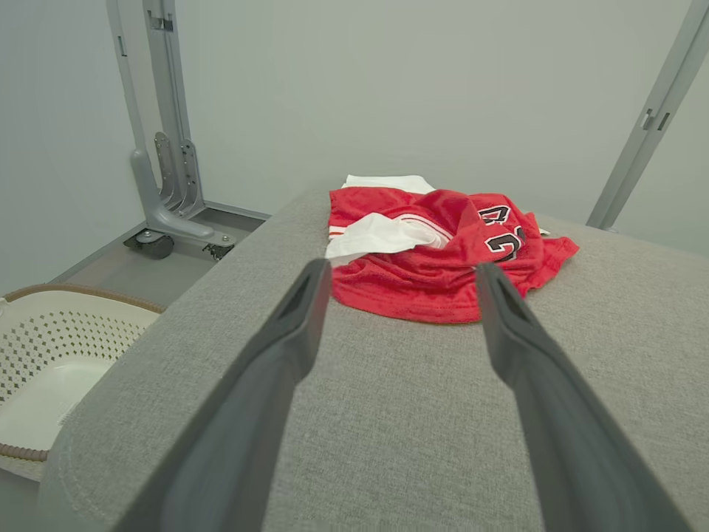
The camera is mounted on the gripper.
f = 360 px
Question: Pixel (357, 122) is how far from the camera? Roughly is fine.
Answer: 76 centimeters.

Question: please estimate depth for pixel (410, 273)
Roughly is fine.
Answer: 29 centimeters.

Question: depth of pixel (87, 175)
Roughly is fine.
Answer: 68 centimeters.

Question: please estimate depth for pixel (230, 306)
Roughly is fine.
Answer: 31 centimeters.

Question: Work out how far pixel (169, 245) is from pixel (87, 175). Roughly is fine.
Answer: 26 centimeters.

